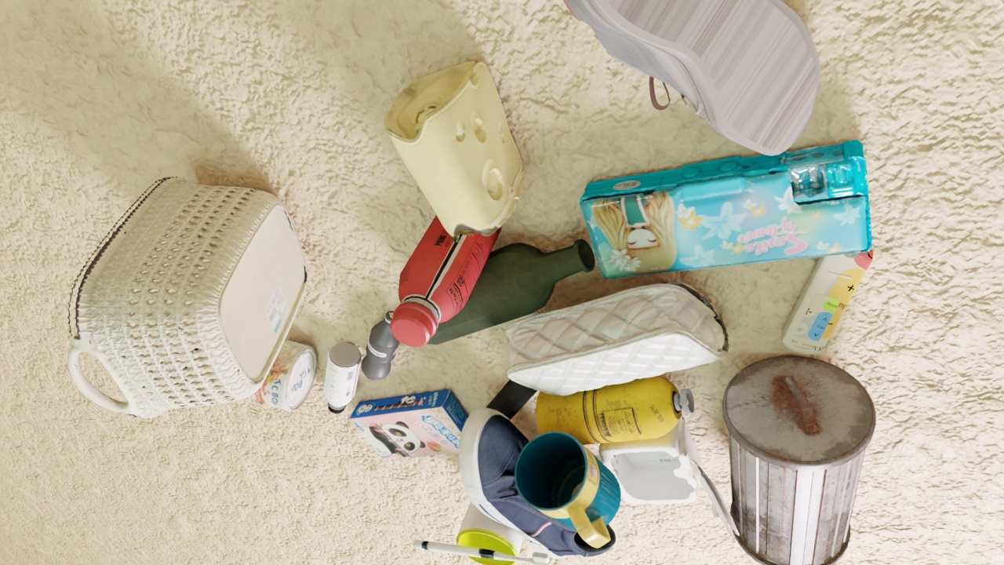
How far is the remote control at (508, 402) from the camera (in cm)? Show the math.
Opposite edges: (486, 407), (536, 391)
Actual size across the view ≈ 6.2 cm
Size in pixels = √((536 - 486)² + (407 - 391)²) = 52 px
Focal length ≈ 720 px
Distance from the camera = focal length × actual size / size in pixels = 720 × 6.2 / 52 = 85.8 cm
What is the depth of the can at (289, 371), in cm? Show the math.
Opposite edges: (308, 345), (274, 407)
Actual size across the view ≈ 8.9 cm
Size in pixels = √((308 - 274)² + (407 - 345)²) = 71 px
Distance from the camera = focal length × actual size / size in pixels = 720 × 8.9 / 71 = 90.3 cm
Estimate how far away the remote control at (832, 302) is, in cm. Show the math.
Opposite edges: (847, 255), (795, 352)
Actual size across the view ≈ 9.9 cm
Size in pixels = √((847 - 795)² + (352 - 255)²) = 110 px
Distance from the camera = focal length × actual size / size in pixels = 720 × 9.9 / 110 = 64.8 cm
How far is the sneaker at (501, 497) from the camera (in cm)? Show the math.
Opposite edges: (469, 415), (598, 554)
Actual size across the view ≈ 23.0 cm
Size in pixels = √((598 - 469)² + (554 - 415)²) = 190 px
Distance from the camera = focal length × actual size / size in pixels = 720 × 23.0 / 190 = 87.2 cm
